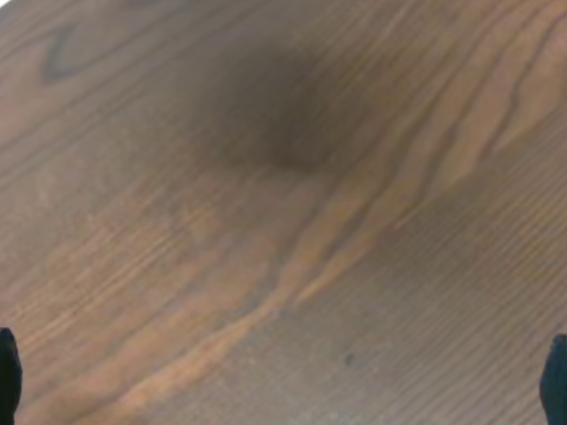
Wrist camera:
Along the camera's viewing axis, the point at (x=411, y=261) is 31 centimetres out.
The depth at the point at (x=310, y=297) is 32 centimetres.
The point at (x=212, y=49) lies at a distance from the point at (x=501, y=214) of about 23 centimetres.
In the real scene, the point at (x=67, y=346) and the point at (x=12, y=403) are separated by 27 centimetres, point to point.
The 3D distance between the point at (x=310, y=297) and the point at (x=411, y=261) comes to 6 centimetres.
